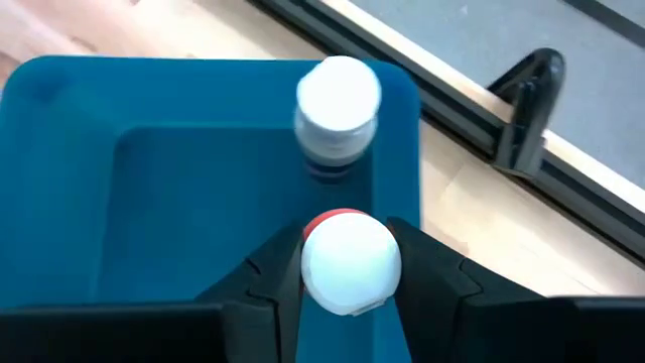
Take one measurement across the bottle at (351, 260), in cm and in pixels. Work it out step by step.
Physical size ≈ 2.7 cm
Edge pixels: (351, 209), (351, 315)
Apparent size = 315 - 209 = 106 px
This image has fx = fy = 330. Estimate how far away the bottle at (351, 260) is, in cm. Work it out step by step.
Distance from the camera = focal length × physical size / apparent size = 330 × 2.7 / 106 = 8.4 cm
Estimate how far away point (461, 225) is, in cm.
20.1
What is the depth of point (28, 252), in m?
0.15
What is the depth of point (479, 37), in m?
1.15
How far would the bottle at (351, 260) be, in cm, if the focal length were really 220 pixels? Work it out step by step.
Distance from the camera = focal length × physical size / apparent size = 220 × 2.7 / 106 = 5.6 cm
